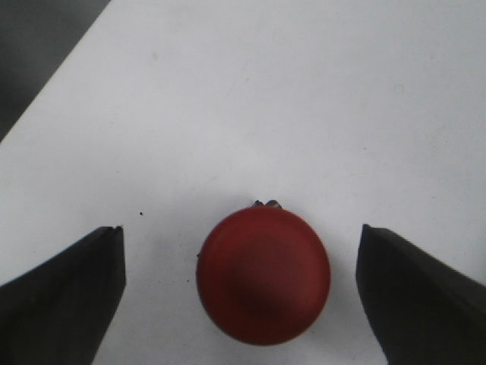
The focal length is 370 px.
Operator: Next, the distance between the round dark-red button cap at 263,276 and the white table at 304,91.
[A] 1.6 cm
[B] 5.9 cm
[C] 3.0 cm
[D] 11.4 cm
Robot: D
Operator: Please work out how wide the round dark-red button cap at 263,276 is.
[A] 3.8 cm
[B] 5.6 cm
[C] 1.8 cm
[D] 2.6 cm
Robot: A
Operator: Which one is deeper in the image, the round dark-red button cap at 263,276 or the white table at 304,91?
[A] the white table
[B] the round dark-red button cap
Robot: A
